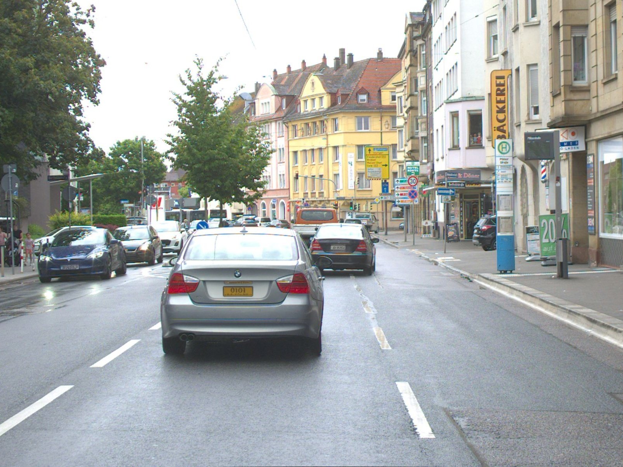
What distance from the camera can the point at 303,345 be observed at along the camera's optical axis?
1404 cm

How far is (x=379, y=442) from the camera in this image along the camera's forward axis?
917 cm

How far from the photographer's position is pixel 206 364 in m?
13.7

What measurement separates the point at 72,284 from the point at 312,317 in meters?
24.2

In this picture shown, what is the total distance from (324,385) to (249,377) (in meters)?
0.91

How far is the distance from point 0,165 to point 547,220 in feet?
62.7

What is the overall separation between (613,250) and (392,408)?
25832 millimetres

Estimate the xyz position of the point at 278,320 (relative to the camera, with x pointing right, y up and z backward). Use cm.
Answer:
(-33, -86, -1335)

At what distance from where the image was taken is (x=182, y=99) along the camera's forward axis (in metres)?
46.0

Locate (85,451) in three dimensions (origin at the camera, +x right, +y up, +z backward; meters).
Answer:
(-1.47, -1.41, -8.71)

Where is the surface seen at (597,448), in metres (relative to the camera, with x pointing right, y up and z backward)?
(1.97, -1.47, -9.21)

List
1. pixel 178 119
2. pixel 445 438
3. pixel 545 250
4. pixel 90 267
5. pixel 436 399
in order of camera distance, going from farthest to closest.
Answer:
pixel 178 119, pixel 545 250, pixel 90 267, pixel 436 399, pixel 445 438

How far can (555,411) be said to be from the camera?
10.9 m

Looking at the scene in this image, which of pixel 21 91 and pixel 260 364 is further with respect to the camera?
pixel 21 91

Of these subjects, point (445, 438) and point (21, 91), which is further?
point (21, 91)

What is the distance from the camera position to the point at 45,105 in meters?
45.3

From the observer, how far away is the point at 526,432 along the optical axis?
385 inches

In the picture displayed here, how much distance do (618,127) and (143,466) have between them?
27.7 metres

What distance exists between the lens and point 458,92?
79.2 m

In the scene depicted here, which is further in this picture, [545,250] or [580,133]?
[545,250]

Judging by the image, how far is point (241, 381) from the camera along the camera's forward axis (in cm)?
1248

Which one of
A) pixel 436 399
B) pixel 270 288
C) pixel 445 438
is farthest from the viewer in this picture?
pixel 270 288

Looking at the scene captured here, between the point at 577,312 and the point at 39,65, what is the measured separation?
26.6 meters
